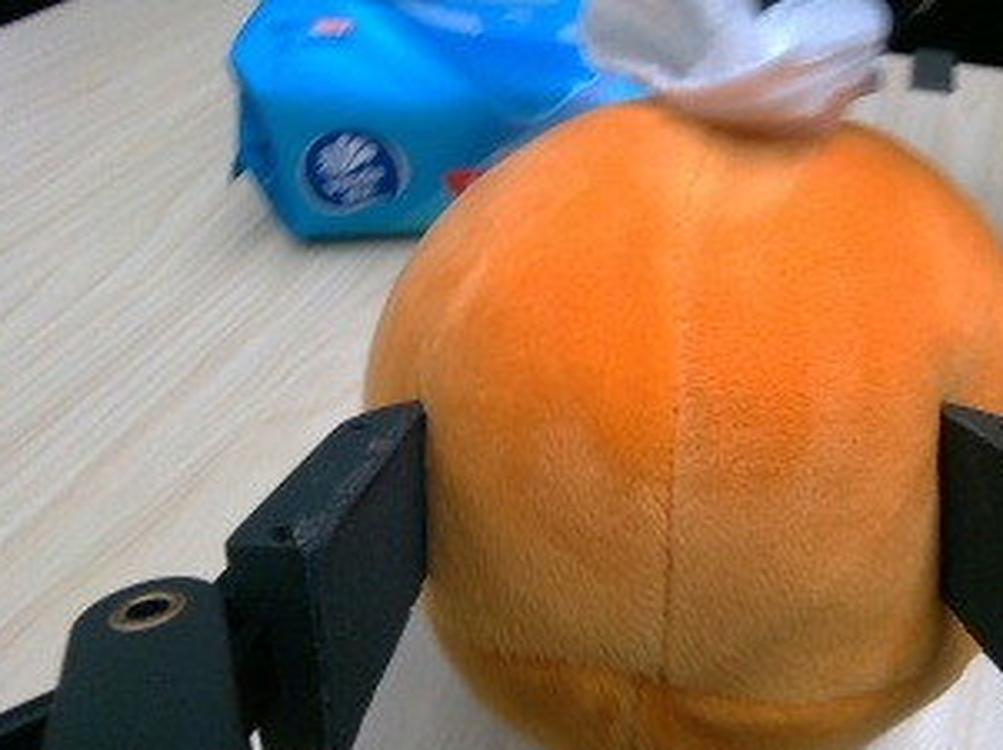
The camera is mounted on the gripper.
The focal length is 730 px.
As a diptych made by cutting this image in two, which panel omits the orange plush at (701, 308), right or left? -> Left
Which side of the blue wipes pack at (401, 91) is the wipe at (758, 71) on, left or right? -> Right
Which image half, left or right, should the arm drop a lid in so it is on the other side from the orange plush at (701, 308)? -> Left
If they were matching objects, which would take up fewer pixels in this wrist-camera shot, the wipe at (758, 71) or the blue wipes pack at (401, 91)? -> The blue wipes pack
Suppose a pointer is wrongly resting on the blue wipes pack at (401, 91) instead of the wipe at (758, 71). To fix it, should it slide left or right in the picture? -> Right
